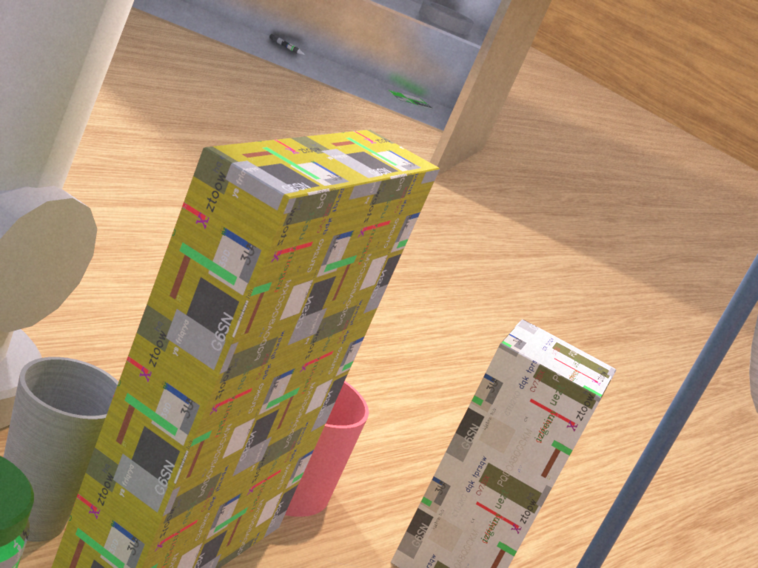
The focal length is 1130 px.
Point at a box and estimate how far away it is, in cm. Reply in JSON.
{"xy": [505, 453], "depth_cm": 79.4}
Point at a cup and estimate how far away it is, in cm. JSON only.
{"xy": [56, 434], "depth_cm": 67.4}
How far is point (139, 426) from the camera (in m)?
0.628
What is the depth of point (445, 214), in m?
1.699
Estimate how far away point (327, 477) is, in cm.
84.8
